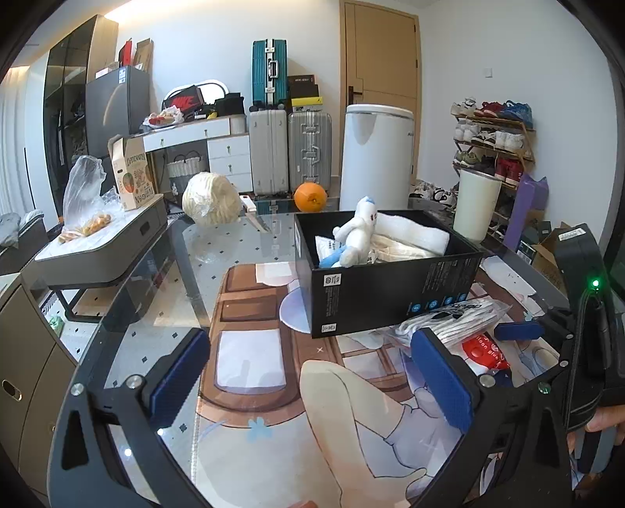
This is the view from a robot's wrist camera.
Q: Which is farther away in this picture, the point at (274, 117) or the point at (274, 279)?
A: The point at (274, 117) sits farther back.
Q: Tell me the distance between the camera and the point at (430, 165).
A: The point at (430, 165) sits about 2.181 m away.
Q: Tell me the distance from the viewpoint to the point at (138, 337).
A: Maybe 0.200 m.
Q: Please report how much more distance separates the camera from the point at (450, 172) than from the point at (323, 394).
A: Depth difference is 1.732 m.
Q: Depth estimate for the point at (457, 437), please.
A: The camera is 0.114 m from the point at (457, 437).
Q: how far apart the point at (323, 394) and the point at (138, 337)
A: I get 0.200 m.
